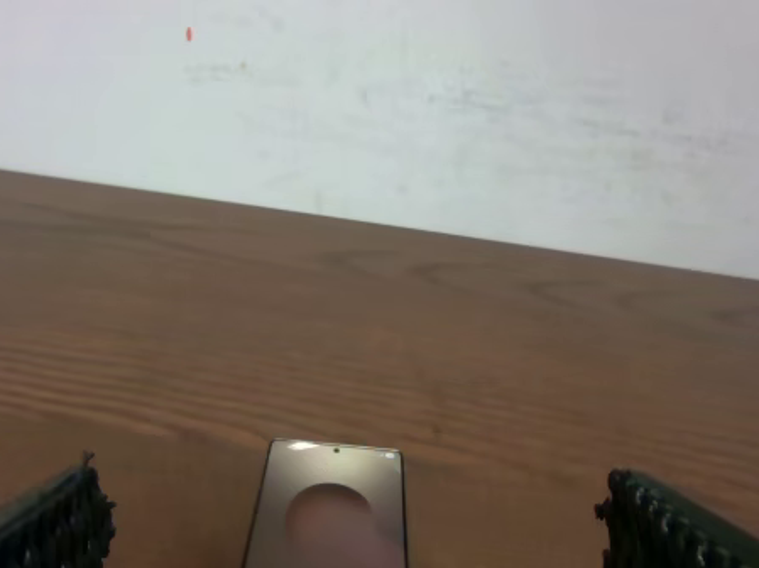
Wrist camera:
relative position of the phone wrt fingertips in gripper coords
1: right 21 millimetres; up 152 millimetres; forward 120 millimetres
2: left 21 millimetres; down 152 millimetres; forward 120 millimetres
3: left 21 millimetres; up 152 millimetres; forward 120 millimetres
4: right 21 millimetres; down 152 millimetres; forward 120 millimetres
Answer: 2: left 21 millimetres; down 152 millimetres; forward 120 millimetres
